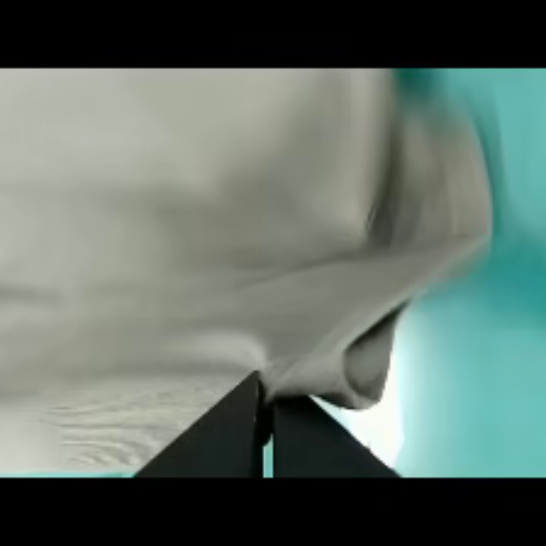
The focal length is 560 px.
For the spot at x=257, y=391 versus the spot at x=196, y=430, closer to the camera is the spot at x=196, y=430.
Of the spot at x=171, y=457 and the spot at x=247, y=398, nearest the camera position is the spot at x=171, y=457.
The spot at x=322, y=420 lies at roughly 13cm from the camera.
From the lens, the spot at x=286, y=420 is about 13cm away.
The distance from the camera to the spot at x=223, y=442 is 12cm.
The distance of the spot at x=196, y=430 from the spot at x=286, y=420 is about 2cm.
